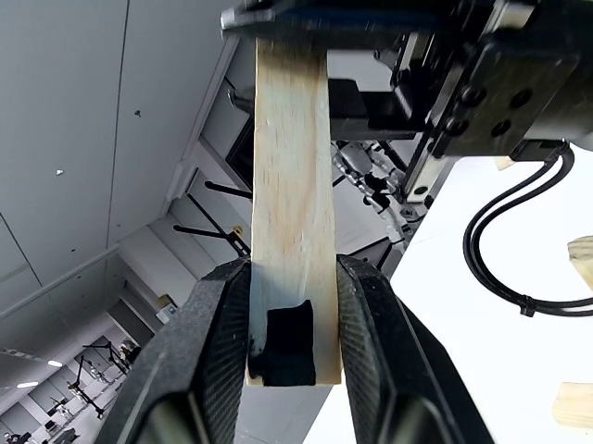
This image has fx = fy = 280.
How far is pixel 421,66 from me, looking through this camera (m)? 0.126
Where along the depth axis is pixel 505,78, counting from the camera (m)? 0.095
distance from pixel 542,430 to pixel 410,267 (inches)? 18.9
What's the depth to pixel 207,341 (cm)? 5.7
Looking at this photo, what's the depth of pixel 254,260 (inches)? 3.7
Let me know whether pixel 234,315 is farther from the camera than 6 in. no
